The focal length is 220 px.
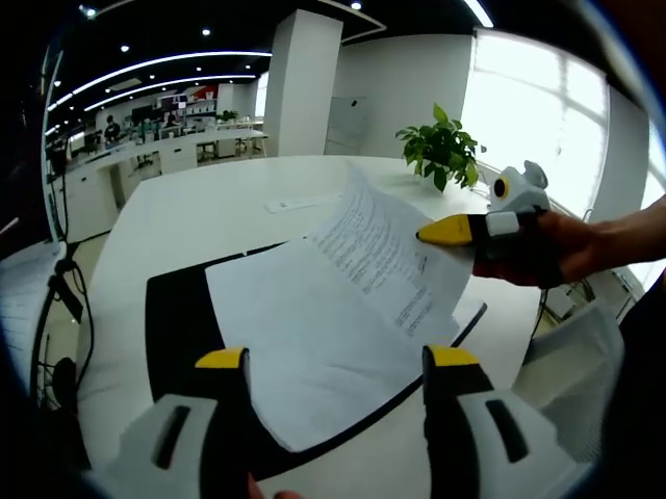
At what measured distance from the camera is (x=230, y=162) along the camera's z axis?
34.59 inches

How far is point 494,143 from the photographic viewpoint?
5.593ft

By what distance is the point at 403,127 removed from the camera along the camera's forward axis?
244.6 cm

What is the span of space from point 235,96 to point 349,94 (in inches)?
212.08

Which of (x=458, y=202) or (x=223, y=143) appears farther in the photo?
(x=223, y=143)

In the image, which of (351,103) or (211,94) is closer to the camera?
(351,103)

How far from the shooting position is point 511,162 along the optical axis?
1.627 metres

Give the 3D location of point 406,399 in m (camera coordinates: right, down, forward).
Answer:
(0.076, 0.161, 0.186)

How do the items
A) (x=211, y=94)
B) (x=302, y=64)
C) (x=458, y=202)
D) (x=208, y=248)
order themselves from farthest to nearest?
1. (x=211, y=94)
2. (x=302, y=64)
3. (x=458, y=202)
4. (x=208, y=248)

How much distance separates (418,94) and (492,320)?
9.442 feet

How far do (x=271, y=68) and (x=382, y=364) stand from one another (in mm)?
3451

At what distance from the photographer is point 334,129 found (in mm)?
3299

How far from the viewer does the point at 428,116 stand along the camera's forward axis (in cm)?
214.4

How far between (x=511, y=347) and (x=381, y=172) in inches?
37.07

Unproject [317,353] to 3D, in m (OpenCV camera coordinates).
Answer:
(-0.019, 0.115, 0.222)

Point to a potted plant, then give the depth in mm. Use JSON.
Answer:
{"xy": [441, 152], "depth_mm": 760}

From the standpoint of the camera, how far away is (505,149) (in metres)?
1.629

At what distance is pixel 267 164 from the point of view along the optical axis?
88.2 centimetres
